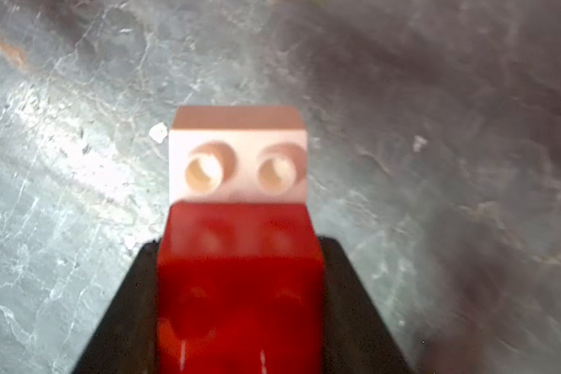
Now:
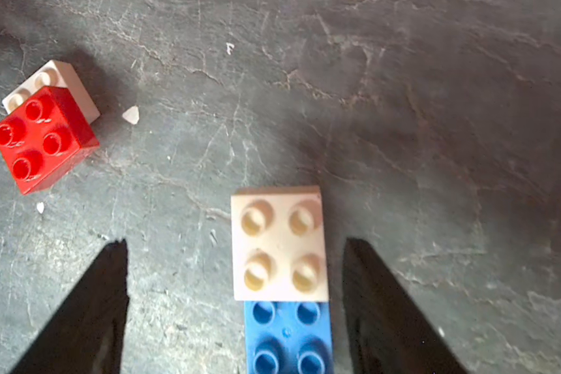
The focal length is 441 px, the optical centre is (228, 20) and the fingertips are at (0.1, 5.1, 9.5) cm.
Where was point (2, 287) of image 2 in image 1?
[66, 313]
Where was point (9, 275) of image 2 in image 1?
[76, 303]
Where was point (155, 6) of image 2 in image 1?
[338, 53]
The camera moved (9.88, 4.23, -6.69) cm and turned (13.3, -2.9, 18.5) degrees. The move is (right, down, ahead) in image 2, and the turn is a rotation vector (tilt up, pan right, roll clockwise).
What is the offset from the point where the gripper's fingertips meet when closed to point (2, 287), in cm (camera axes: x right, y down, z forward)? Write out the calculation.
In image 1: (66, 313)
Lens distortion: small
Corrected for the turn = (66, 313) rotated by (-13.3, 2.9, -18.5) degrees = (198, 529)
Disparity in y = 529 − 287 = 242 px
Pixels from centre = 529 − 20 = 509 px
Depth = (focal length × move down − pixels from centre × move ahead) ÷ disparity = (441 × 4.23 − 509 × (-6.69)) ÷ 242 = (1865.43 − (-3405.21)) ÷ 242 = 5270.64 ÷ 242 = 21.8 cm
Right of the camera ≈ -11.2 cm
Down from the camera ≈ 12.3 cm
From the fingertips = (right, down, depth) − fingertips = (-11.2, 12.3, 21.8) − (0.1, 5.1, 9.5) = (-11.3, 7.2, 12.3) cm
Between the fingers? no
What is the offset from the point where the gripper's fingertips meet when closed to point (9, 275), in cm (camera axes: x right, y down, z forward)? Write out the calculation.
In image 1: (76, 303)
Lens distortion: small
Corrected for the turn = (76, 303) rotated by (-13.3, 2.9, -18.5) degrees = (205, 511)
Disparity in y = 511 − 275 = 236 px
Pixels from centre = 511 − 20 = 491 px
Depth = (focal length × move down − pixels from centre × move ahead) ÷ disparity = (441 × 4.23 − 491 × (-6.69)) ÷ 236 = (1865.43 − (-3284.79)) ÷ 236 = 5150.22 ÷ 236 = 21.8 cm
Right of the camera ≈ -10.9 cm
Down from the camera ≈ 11.8 cm
From the fingertips = (right, down, depth) − fingertips = (-10.9, 11.8, 21.8) − (0.1, 5.1, 9.5) = (-11.0, 6.7, 12.3) cm
Between the fingers? no
